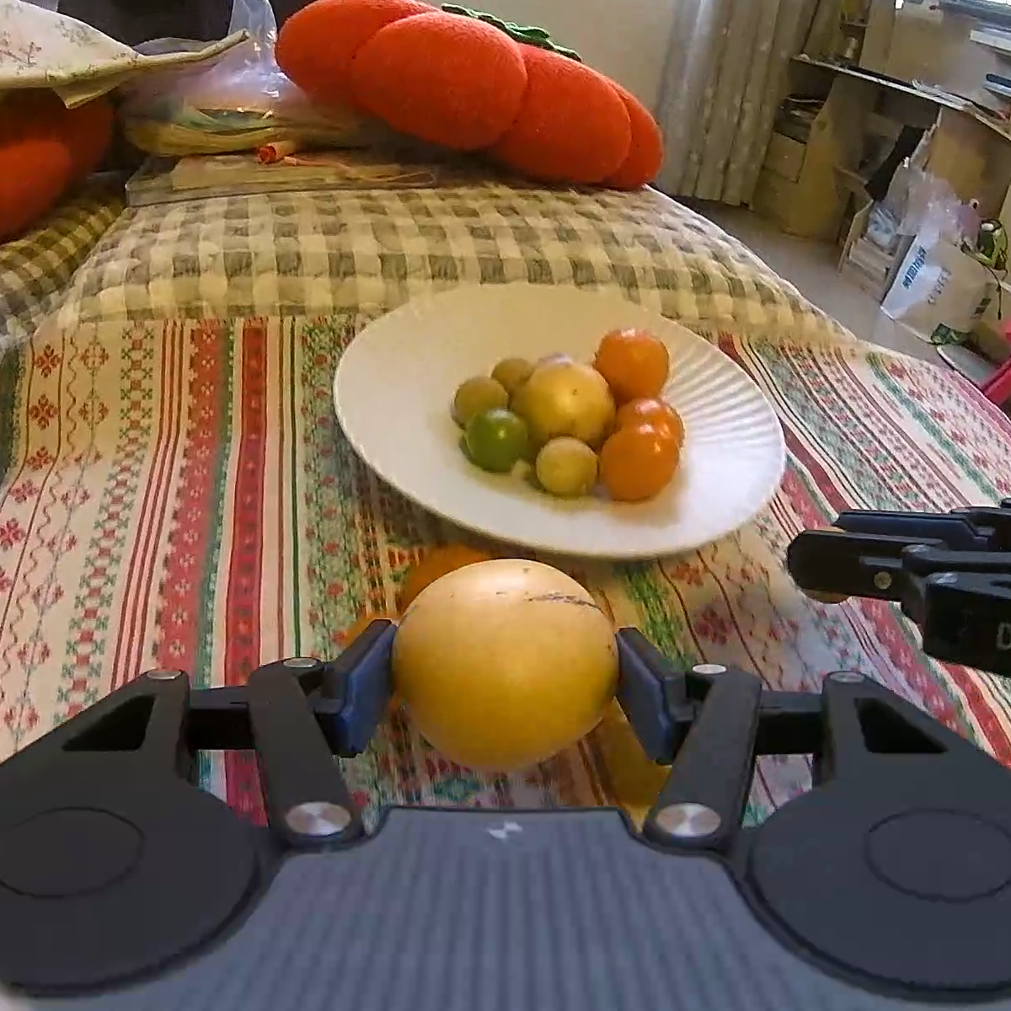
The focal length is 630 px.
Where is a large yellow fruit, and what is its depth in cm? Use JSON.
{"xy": [502, 655], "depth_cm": 12.3}
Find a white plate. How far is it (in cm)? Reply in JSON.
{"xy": [398, 373], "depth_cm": 30.5}
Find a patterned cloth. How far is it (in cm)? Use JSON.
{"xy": [174, 503], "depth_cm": 26.9}
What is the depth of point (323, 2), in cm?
38.8
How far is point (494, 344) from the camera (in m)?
0.347
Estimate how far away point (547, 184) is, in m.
0.479
